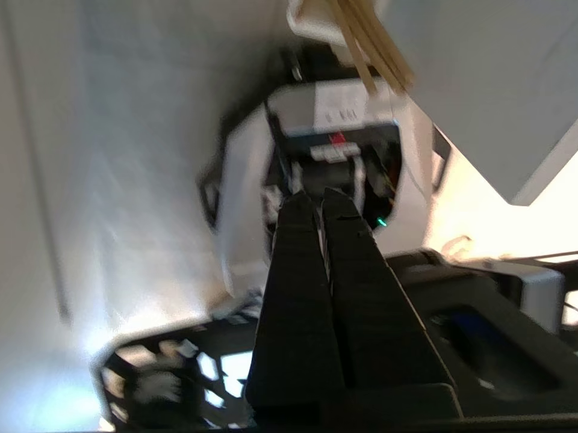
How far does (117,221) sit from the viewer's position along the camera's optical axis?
115.8cm

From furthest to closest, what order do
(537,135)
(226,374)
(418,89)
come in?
1. (226,374)
2. (418,89)
3. (537,135)

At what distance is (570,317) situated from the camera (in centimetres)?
55.2

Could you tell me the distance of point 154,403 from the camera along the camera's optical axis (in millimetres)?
418

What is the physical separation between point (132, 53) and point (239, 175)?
0.346 meters

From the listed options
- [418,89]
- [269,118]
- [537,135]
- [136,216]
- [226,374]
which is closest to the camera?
[537,135]

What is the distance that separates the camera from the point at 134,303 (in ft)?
4.648

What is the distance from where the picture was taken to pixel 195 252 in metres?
1.301

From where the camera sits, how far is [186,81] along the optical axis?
90.7 cm

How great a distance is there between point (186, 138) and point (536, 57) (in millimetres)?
895

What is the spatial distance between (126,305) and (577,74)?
1.481 meters

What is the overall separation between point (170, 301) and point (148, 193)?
0.513m

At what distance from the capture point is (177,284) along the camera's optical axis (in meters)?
1.394

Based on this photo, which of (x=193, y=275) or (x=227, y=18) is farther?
(x=193, y=275)

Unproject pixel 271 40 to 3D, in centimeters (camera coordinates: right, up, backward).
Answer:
(-4.1, 38.8, -86.9)

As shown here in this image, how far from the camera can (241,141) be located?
775 mm

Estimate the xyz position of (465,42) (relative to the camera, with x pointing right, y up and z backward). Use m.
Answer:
(0.117, 0.116, -0.263)

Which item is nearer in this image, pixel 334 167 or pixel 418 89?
pixel 418 89

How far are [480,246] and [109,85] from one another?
1.381 meters

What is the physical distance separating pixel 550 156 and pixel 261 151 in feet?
2.043

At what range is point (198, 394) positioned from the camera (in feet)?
1.476

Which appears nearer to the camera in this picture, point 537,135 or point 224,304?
point 537,135

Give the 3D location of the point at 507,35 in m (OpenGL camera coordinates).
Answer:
(0.129, 0.107, -0.234)
